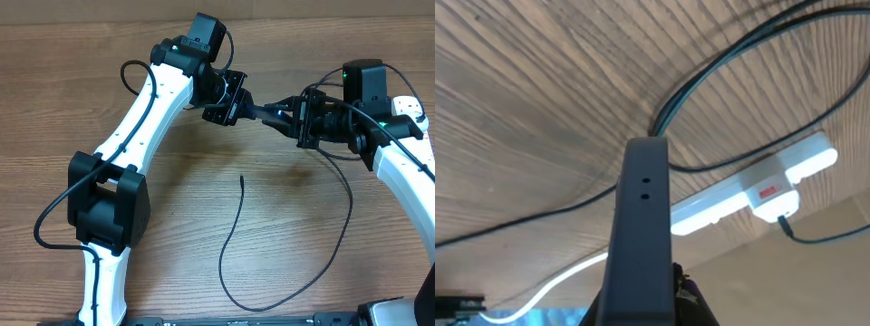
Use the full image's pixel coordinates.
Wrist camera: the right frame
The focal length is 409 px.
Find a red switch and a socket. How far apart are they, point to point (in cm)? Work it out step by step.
Red switch: at (767, 193), depth ≈ 42.4 cm
Socket: at (814, 162), depth ≈ 44.1 cm
Gap across the image ≈ 6.4 cm
Depth gap = 44.1 − 42.4 = 1.7 cm
Total distance = √(gap across the image² + depth gap²) = √(6.4² + 1.7²) = 6.6 cm
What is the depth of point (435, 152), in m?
0.256
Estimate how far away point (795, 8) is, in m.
0.247
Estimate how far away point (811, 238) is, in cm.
78.0
